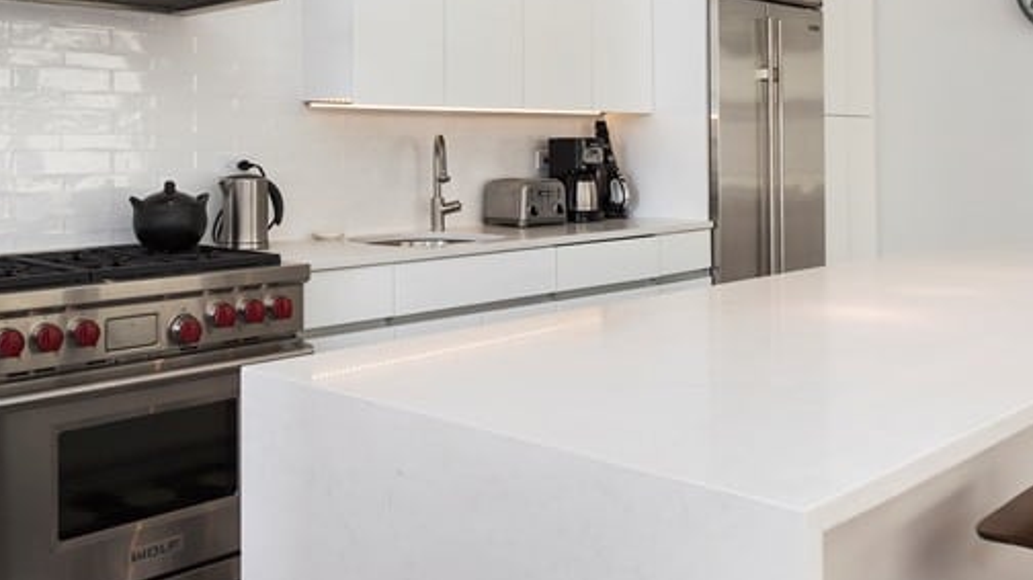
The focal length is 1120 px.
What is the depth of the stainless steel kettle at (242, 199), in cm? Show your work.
Opposite edges: (247, 158), (247, 249)
Physical span: about 28.5 cm
Span in pixels = 249 - 158 = 91 px
Depth = focal length * physical span / span in pixels = 1120 * 28.5 / 91 = 350.8 cm
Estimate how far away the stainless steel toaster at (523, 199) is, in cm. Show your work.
Opposite edges: (481, 202), (566, 202)
Physical span: about 33.2 cm
Span in pixels = 566 - 481 = 85 px
Depth = focal length * physical span / span in pixels = 1120 * 33.2 / 85 = 437.5 cm
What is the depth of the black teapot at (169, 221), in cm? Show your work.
Opposite edges: (132, 217), (207, 217)
Physical span: about 21.5 cm
Span in pixels = 207 - 132 = 75 px
Depth = focal length * physical span / span in pixels = 1120 * 21.5 / 75 = 321.1 cm
